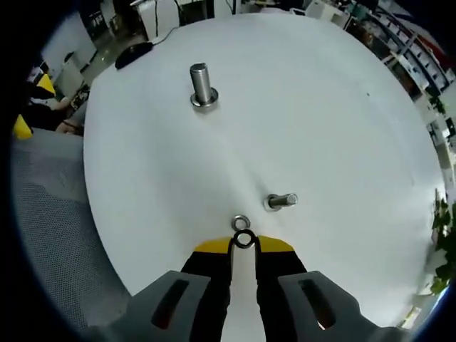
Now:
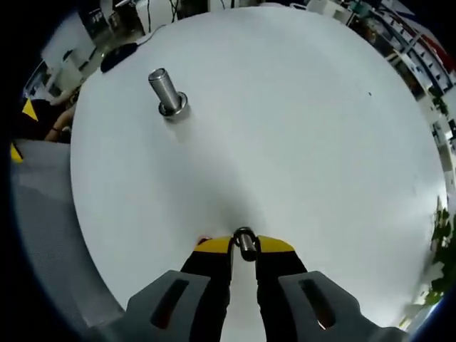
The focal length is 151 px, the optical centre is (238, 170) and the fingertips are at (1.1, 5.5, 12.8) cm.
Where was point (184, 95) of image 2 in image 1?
[215, 91]
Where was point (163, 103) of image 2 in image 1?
[196, 95]
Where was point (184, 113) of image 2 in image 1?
[212, 106]
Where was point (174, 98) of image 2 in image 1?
[208, 91]
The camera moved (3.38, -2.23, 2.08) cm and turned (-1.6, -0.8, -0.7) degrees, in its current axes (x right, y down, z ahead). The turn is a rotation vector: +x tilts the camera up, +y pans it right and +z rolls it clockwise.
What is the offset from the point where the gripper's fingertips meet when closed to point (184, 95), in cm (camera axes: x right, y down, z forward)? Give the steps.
Match in image 1: (215, 91)
Lens distortion: too large to triangulate
Estimated depth ~ 14.9 cm
Right of the camera ~ -6.1 cm
Down from the camera ~ -8.5 cm
Offset = (right, down, depth) - fingertips = (-6.1, -8.5, 14.9) - (1.1, 5.5, 12.8) = (-7.2, -14.0, 2.1) cm
Between the fingers? no
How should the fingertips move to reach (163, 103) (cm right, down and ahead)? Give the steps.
Match in image 1: (196, 95)
Lens distortion: too large to triangulate
Estimated depth ~ 13.5 cm
Right of the camera ~ -8.0 cm
Down from the camera ~ -7.1 cm
Offset = (right, down, depth) - fingertips = (-8.0, -7.1, 13.5) - (1.1, 5.5, 12.8) = (-9.1, -12.6, 0.7) cm
Between the fingers? no
